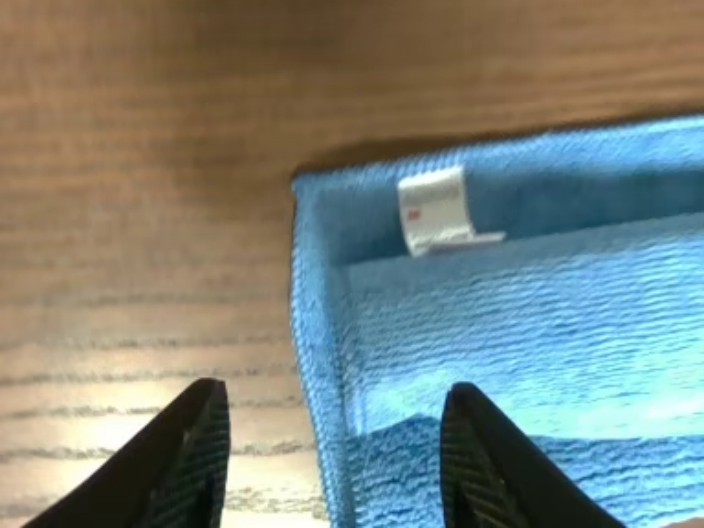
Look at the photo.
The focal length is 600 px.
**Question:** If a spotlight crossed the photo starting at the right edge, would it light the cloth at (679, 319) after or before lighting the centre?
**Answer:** before

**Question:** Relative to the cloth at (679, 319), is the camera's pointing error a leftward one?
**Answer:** yes

